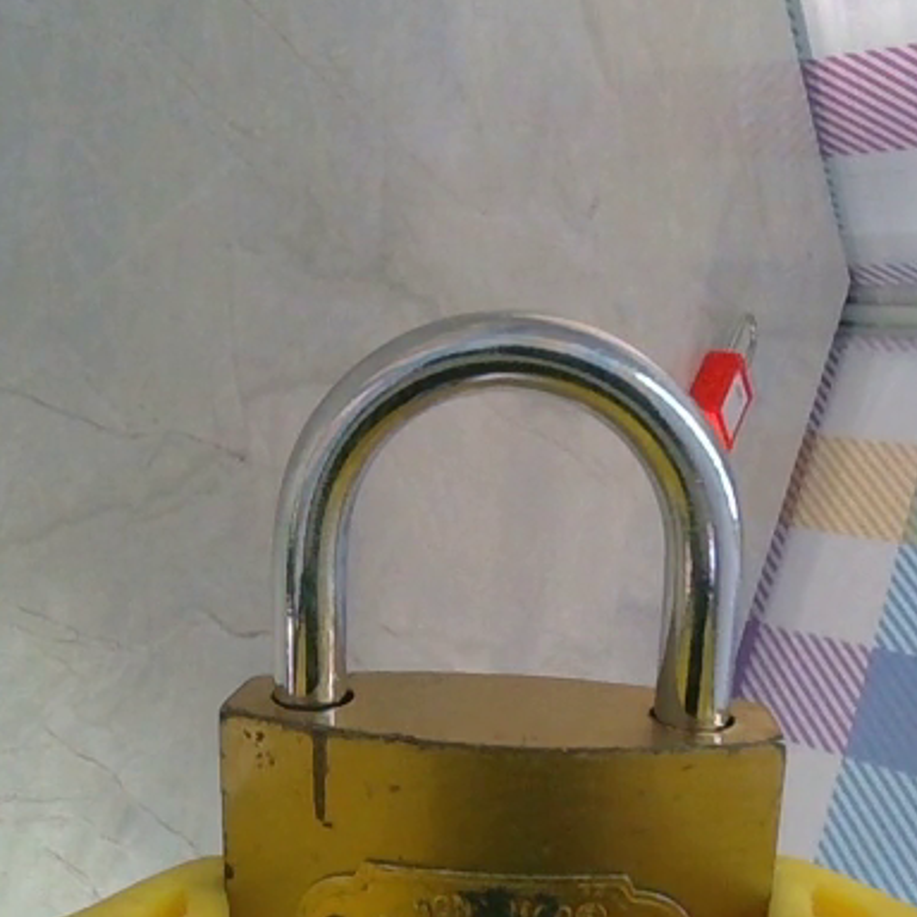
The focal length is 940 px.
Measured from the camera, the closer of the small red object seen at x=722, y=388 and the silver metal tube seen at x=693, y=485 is the silver metal tube.
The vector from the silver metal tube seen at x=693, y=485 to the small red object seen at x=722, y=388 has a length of 18.6 in.
